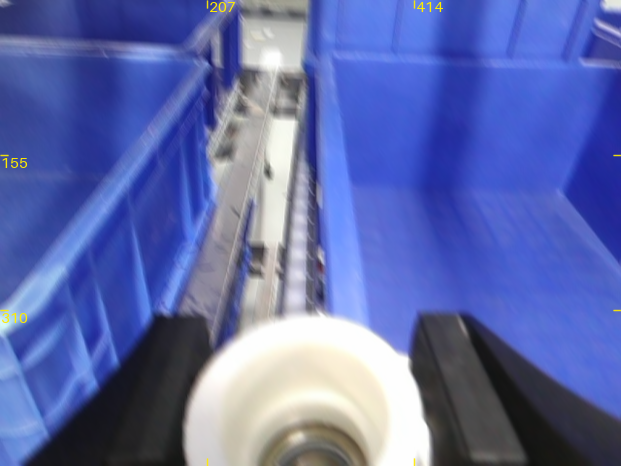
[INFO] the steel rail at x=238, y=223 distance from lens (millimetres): 543
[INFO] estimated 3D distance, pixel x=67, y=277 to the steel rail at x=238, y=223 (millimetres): 295
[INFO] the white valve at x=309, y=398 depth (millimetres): 102
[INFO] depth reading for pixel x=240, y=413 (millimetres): 93
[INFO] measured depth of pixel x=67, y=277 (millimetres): 252
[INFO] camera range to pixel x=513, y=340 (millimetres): 412
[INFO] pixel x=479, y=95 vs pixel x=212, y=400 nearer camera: pixel x=212, y=400
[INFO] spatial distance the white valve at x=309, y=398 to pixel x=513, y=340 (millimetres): 360
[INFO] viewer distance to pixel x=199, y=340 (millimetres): 105
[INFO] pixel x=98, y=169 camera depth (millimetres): 601
